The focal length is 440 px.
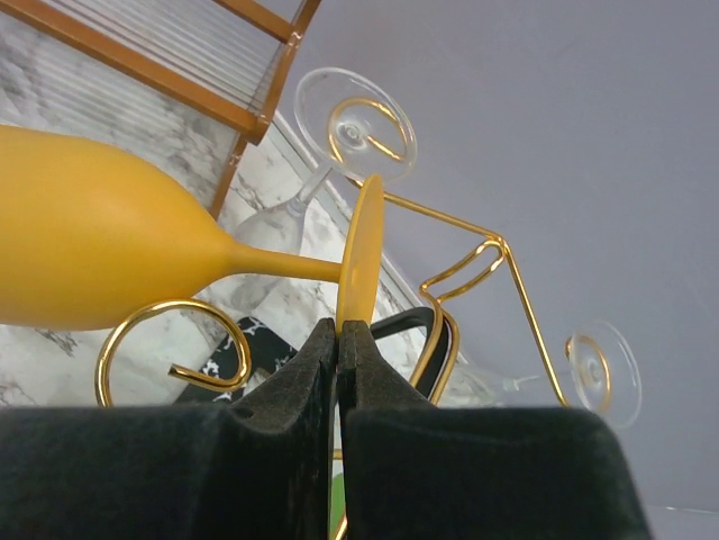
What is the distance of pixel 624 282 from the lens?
440 millimetres

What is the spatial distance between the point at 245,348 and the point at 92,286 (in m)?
0.058

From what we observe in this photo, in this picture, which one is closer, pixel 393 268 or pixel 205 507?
pixel 205 507

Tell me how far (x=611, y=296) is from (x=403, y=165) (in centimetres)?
33.1

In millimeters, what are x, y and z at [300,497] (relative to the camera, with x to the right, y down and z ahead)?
(-8, 30, 58)

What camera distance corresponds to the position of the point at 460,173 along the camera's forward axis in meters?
0.486

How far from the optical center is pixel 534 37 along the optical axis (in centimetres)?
37.1

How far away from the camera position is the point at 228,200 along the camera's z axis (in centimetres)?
51.6

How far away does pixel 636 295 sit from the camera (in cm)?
43.8

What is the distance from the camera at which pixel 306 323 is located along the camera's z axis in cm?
51.7

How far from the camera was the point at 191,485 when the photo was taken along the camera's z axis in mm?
31

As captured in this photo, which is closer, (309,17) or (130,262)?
(130,262)

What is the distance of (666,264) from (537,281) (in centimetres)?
12.7

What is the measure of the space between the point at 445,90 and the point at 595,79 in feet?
0.457

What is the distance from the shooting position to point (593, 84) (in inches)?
14.34

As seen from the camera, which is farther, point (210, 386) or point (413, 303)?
point (413, 303)

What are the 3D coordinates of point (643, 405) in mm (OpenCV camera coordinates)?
(324, 153, 503)

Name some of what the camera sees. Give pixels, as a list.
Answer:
- yellow wine glass [102, 241]
